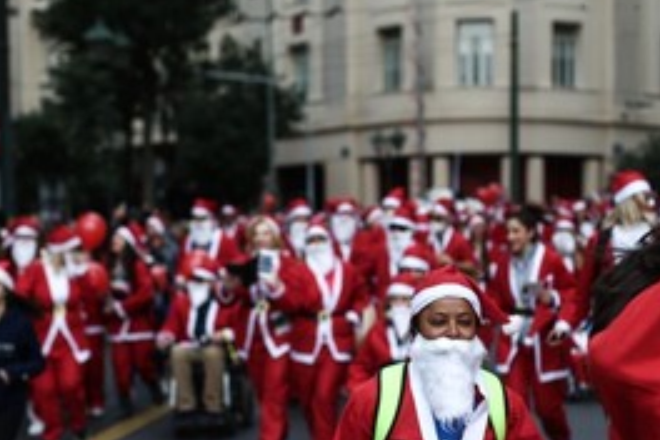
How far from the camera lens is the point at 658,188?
4040cm

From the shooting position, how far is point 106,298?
44.5 ft

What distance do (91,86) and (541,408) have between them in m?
23.0

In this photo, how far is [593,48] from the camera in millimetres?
43673

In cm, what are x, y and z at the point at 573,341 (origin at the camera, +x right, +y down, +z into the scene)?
(177, 88, 997)

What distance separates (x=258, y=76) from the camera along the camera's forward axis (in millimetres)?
45057

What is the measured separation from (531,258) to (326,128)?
120 feet

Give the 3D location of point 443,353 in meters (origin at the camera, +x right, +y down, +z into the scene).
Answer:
(0.37, 0.44, 4.50)

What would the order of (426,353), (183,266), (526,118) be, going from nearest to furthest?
(426,353) < (183,266) < (526,118)

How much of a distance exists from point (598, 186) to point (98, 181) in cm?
1574

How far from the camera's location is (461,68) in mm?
42728

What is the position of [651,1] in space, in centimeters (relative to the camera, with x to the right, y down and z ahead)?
(1031, -702, 4450)

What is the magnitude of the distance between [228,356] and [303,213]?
3.90 metres

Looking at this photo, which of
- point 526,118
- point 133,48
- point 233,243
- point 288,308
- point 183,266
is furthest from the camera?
point 526,118

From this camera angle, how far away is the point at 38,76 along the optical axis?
70.0m

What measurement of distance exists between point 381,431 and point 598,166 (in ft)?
133

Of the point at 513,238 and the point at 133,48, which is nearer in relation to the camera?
the point at 513,238

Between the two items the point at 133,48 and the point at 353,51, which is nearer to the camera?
the point at 133,48

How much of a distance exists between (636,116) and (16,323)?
3763 cm

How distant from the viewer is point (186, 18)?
32.5 meters

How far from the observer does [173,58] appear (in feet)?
109

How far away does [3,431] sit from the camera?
337 inches

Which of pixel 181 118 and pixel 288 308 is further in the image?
pixel 181 118
